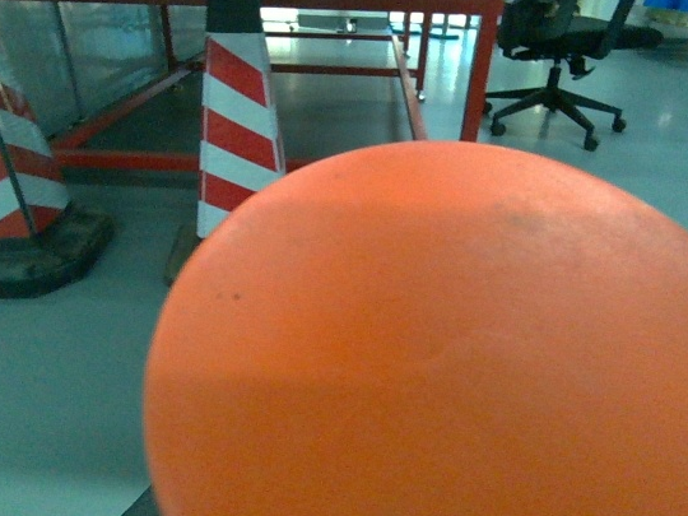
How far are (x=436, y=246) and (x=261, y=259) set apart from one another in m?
0.027

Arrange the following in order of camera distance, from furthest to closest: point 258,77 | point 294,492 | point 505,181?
1. point 258,77
2. point 505,181
3. point 294,492

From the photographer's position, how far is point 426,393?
0.065m

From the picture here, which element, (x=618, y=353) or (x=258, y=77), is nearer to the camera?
(x=618, y=353)

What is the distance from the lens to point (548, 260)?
0.254 feet

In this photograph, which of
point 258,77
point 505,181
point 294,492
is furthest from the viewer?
point 258,77

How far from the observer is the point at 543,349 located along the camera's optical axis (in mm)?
68

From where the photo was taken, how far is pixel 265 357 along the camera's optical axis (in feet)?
0.229

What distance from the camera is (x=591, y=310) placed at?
0.072 meters

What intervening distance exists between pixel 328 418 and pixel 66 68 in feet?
6.898

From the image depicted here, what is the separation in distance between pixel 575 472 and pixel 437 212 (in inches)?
1.67

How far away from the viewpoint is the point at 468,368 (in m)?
0.067

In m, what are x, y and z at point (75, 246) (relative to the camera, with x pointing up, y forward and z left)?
(0.026, 1.162, 0.611)

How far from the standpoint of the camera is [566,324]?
70 millimetres

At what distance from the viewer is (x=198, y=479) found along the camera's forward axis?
62mm

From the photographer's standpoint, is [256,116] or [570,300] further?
[256,116]

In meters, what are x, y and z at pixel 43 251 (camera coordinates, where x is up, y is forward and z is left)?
(0.014, 1.125, 0.662)

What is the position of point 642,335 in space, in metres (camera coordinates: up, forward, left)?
(-0.011, 0.070, -0.041)

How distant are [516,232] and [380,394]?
0.035 metres

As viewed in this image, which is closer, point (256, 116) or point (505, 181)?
point (505, 181)

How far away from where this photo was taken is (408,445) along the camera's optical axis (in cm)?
6.2
